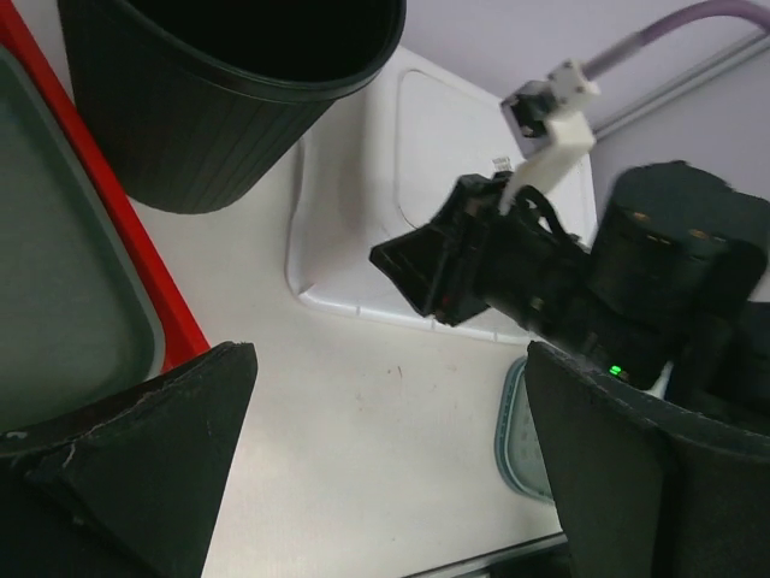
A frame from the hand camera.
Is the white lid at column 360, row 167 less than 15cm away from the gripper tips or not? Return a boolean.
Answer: False
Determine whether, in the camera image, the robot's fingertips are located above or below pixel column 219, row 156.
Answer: Below
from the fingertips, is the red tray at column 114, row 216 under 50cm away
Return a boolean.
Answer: True
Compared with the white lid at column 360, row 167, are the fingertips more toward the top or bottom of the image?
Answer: Bottom
